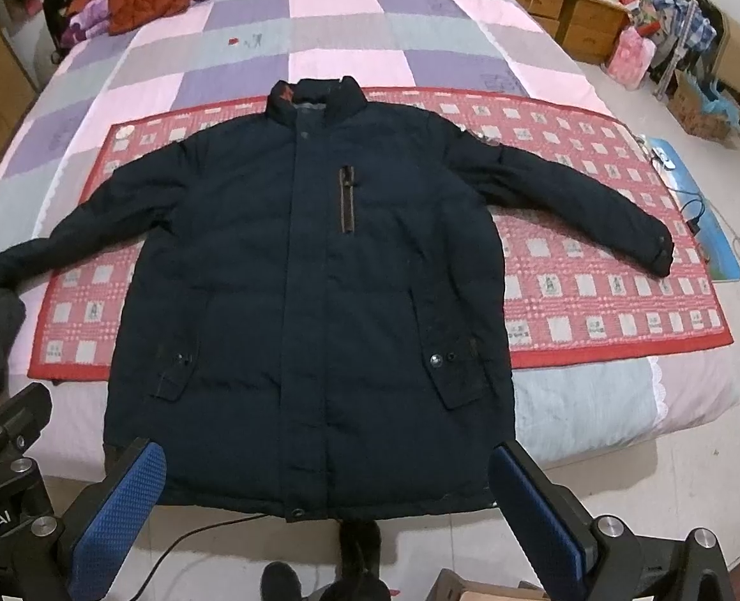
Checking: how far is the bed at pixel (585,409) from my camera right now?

I'd say 55.6 cm.

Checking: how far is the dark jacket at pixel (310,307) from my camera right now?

I'd say 51.6 cm.

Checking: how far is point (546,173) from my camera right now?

I'd say 67.2 cm.

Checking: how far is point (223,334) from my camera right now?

I'd say 50.7 cm.

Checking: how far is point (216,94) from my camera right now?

I'd say 87.2 cm.

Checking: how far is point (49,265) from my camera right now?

I'd say 57.8 cm.

